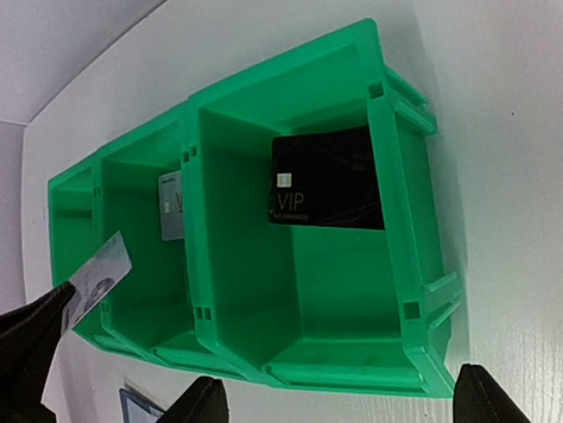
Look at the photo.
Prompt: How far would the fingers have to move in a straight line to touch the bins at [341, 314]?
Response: About 0.159 m from the bins at [341, 314].

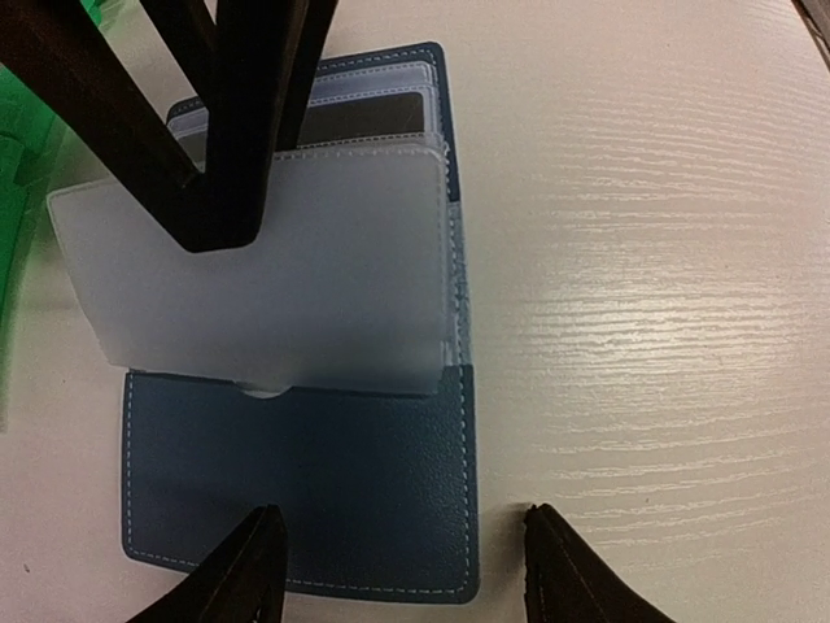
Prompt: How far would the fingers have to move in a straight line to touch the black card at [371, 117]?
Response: About 0.113 m from the black card at [371, 117].

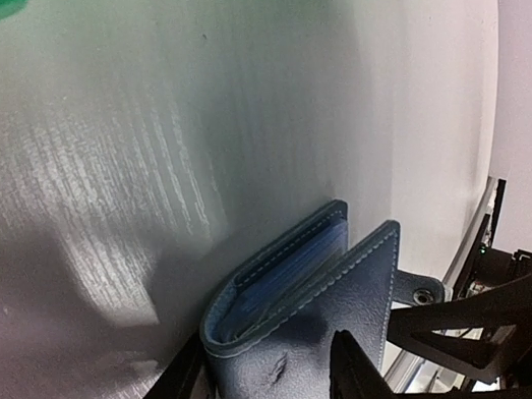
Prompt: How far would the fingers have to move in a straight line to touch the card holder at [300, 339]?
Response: About 0.011 m from the card holder at [300, 339].

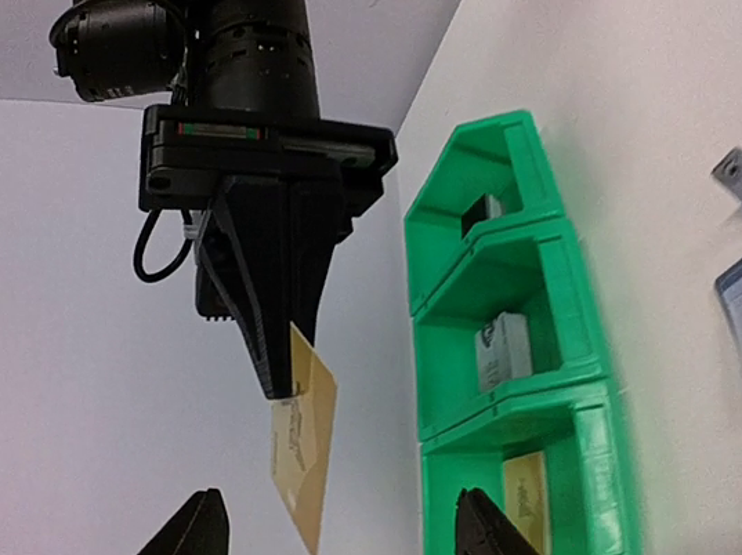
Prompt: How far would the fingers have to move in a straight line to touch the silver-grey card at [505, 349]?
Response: About 0.312 m from the silver-grey card at [505, 349].

